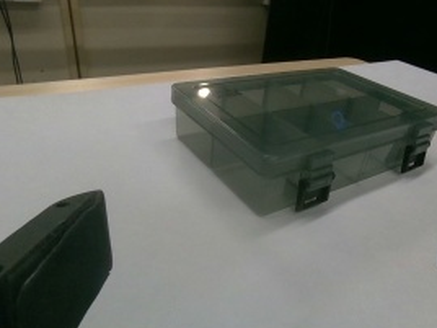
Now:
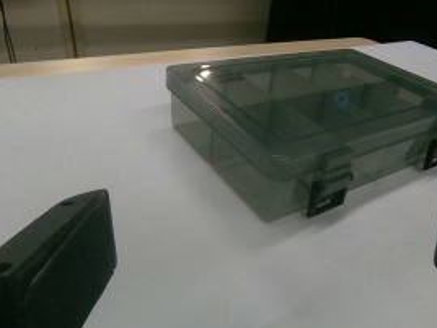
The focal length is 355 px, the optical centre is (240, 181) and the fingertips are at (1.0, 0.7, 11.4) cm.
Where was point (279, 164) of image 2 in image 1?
[270, 163]
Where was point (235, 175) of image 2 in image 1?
[234, 177]
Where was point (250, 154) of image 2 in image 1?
[246, 157]
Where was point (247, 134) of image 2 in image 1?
[243, 139]
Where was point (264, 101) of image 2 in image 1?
[259, 113]
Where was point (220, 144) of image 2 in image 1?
[220, 150]
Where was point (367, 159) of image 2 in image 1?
[348, 161]
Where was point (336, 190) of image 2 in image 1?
[320, 187]
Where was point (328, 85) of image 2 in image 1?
[315, 99]
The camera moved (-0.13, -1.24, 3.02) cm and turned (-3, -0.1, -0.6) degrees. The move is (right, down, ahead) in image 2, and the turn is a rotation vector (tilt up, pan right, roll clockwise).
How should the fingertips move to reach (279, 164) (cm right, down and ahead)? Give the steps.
Match in image 1: (270, 163)
Lens distortion: small
Without the rotation = (270, 163) rotated by (3, 0.1, 0.6) degrees = (271, 145)
Disparity in y = 145 - 164 = -19 px
Pixels from centre = 145 - 181 = -36 px
Depth = (focal length * move down - pixels from centre * move ahead) / disparity = (355 * (-1.24) - (-36) * 3.02) / (-19) = (-440.2 - (-108.72)) / (-19) = -331.48 / (-19) = 17.4 cm
Right of the camera = (x - centre x) * depth / focal length = (279 - 240) * 17.4 / 355 = 1.9 cm
Down from the camera = (y - centre y) * depth / focal length = (164 - 181) * 17.4 / 355 = -0.8 cm
Offset = (right, down, depth) - fingertips = (1.9, -0.8, 17.4) - (1.0, 0.7, 11.4) = (0.9, -1.5, 6.0) cm
Would closing now pinch that exact spot? no
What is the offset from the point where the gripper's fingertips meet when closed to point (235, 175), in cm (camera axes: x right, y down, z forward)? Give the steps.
Match in image 1: (234, 177)
Lens distortion: small
Without the rotation = (234, 177) rotated by (3, 0.1, 0.6) degrees = (235, 158)
Disparity in y = 158 - 175 = -17 px
Pixels from centre = 158 - 181 = -23 px
Depth = (focal length * move down - pixels from centre * move ahead) / disparity = (355 * (-1.24) - (-23) * 3.02) / (-17) = (-440.2 - (-69.46)) / (-17) = -370.74 / (-17) = 21.8 cm
Right of the camera = (x - centre x) * depth / focal length = (235 - 240) * 21.8 / 355 = -0.3 cm
Down from the camera = (y - centre y) * depth / focal length = (175 - 181) * 21.8 / 355 = -0.4 cm
Offset = (right, down, depth) - fingertips = (-0.3, -0.4, 21.8) - (1.0, 0.7, 11.4) = (-1.3, -1.1, 10.4) cm
Would closing now pinch that exact spot? no
